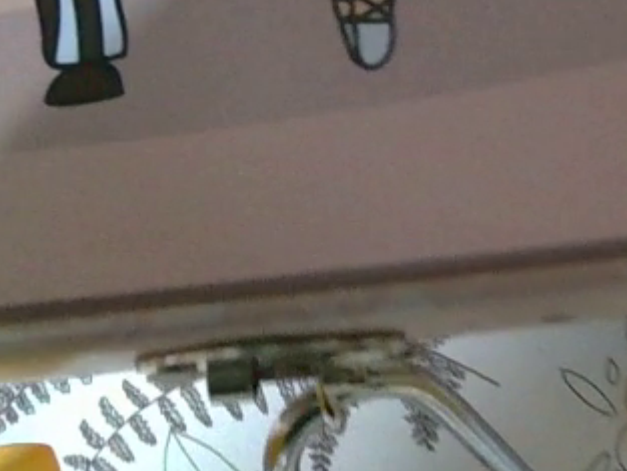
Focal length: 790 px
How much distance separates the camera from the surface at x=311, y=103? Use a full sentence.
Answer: From the viewpoint of this photo, the surface at x=311, y=103 is 6.1 centimeters away.
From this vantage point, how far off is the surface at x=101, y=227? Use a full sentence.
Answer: In camera coordinates, the surface at x=101, y=227 has a depth of 6.2 centimeters.
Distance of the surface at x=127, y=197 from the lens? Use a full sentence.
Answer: The z-distance from the camera to the surface at x=127, y=197 is 6.2 centimeters.
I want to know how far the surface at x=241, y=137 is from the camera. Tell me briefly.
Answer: The surface at x=241, y=137 is at a depth of 6.1 centimeters.
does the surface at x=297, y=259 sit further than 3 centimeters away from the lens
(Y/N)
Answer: Y.
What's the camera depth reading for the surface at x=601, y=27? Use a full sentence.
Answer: Judging by eye, the surface at x=601, y=27 is 5.8 centimeters from the camera.
